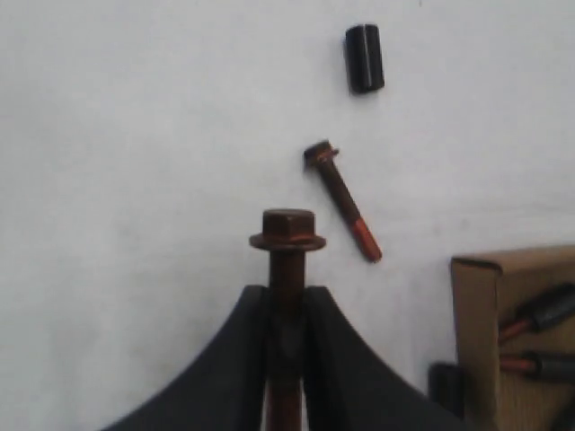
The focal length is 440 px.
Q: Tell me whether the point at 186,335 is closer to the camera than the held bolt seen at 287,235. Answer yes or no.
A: No.
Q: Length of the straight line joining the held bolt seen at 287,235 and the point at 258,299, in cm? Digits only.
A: 1.7
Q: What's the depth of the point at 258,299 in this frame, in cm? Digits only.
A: 10.4
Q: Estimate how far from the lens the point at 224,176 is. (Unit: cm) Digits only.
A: 22.5
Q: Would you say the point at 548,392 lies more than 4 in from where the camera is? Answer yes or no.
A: Yes.
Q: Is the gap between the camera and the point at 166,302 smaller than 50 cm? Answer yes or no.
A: Yes.
